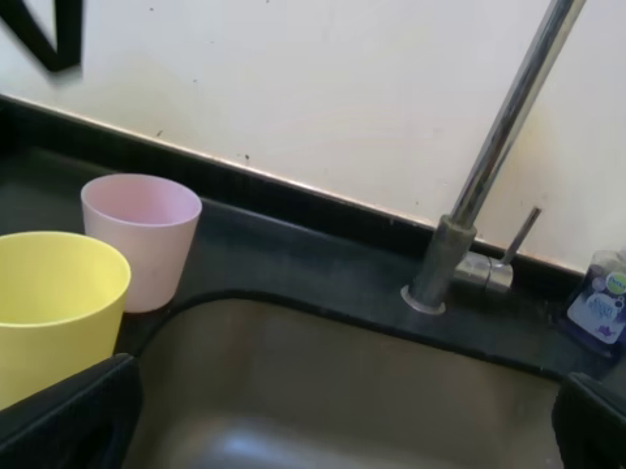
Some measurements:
estimated depth of the faucet @ <493, 170>: 0.348 metres
the pink cup @ <141, 241> camera depth: 0.282 metres
lens-to-yellow cup @ <33, 313> distance: 0.247 metres
